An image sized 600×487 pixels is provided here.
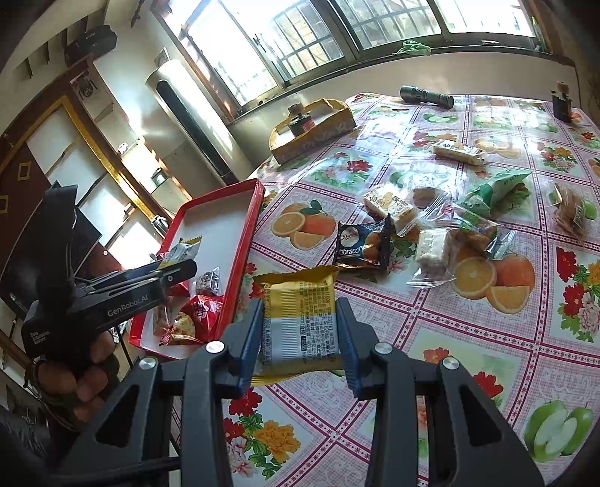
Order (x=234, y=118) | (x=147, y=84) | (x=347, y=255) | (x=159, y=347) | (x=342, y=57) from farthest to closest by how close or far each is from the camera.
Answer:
(x=234, y=118)
(x=147, y=84)
(x=342, y=57)
(x=159, y=347)
(x=347, y=255)

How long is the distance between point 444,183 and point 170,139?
87.07 inches

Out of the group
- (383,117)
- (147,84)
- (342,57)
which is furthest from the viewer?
(147,84)

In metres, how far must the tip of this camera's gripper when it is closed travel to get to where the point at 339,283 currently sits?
0.115

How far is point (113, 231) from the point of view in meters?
1.565

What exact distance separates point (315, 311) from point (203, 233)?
322 millimetres

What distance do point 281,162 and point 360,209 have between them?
22.8cm

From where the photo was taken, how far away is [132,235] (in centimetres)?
170.7

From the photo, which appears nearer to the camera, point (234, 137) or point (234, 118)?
point (234, 118)

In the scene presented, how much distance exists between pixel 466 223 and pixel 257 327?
0.206 m

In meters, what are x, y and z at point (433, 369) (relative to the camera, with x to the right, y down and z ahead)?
(0.051, 0.046, 0.067)

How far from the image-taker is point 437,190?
0.229 metres

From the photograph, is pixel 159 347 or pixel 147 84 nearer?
pixel 159 347

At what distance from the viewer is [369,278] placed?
0.221 m

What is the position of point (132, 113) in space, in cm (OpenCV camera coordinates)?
(-145.8, -118.2, 139.2)

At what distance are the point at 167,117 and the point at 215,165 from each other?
703mm

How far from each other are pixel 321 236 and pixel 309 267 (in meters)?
0.045

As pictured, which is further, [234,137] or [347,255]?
[234,137]

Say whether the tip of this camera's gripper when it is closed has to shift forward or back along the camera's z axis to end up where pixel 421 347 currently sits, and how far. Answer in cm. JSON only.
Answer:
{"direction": "forward", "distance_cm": 2.1}

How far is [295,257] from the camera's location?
280 millimetres

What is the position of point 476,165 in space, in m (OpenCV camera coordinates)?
(0.249, -0.114, 0.236)

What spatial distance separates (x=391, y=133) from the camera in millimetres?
375

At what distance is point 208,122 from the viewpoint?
163.4cm

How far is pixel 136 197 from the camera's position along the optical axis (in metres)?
1.634

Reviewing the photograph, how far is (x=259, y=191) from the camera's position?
1.137 ft

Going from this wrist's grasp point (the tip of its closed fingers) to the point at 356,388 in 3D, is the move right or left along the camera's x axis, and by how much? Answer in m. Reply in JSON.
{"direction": "right", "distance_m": 0.019}

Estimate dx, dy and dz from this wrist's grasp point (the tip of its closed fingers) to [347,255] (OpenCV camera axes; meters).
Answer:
(0.050, -0.028, 0.107)
